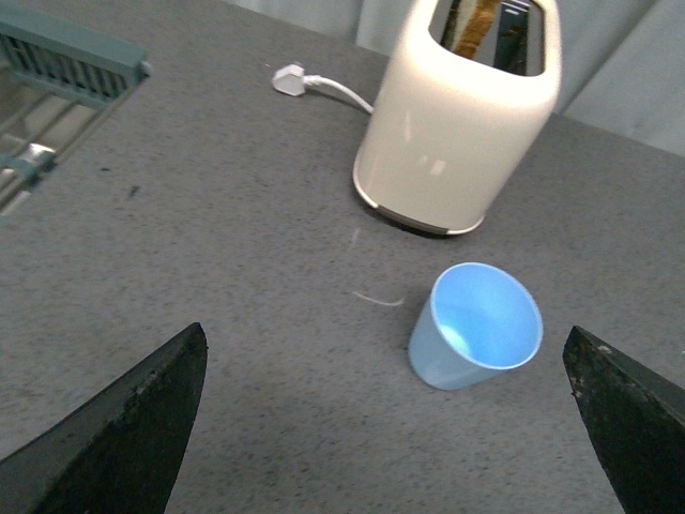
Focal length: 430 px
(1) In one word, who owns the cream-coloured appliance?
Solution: Unknown
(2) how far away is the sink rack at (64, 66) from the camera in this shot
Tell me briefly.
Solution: I'd say 50.0 cm.
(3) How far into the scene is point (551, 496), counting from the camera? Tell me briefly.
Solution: It's 30.1 cm away.
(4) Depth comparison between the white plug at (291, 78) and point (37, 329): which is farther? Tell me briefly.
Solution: The white plug at (291, 78) is the farther one.
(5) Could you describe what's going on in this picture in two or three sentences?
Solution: A dark gripper with two fingers reaches in over a speckled grey surface, with an empty-looking light blue cup between its fingers. Behind the cup is a glossy cream appliance with an open top, and its white cord ends in an unconnected plug. Part of a grey-green rack or basket shows at the upper left.
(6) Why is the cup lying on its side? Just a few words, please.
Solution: It isn't; it's standing upright.
